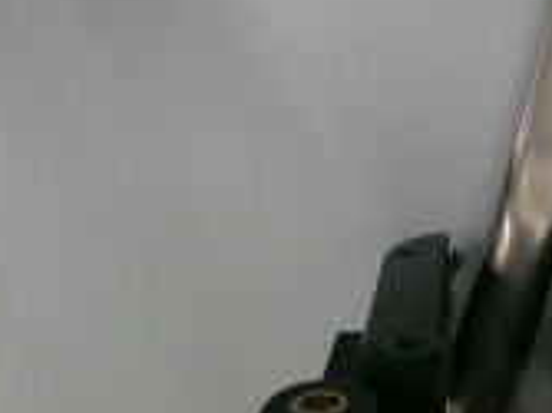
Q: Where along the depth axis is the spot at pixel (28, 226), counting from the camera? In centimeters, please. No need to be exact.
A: 12 centimeters.
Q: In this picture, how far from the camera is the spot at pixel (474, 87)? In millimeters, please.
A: 101 millimeters.
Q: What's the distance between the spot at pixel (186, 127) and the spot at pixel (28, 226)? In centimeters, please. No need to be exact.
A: 3 centimeters.
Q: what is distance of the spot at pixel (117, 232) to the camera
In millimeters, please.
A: 118 millimeters.
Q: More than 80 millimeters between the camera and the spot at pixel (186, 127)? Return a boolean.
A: True
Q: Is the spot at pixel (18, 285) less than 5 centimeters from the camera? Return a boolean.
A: False
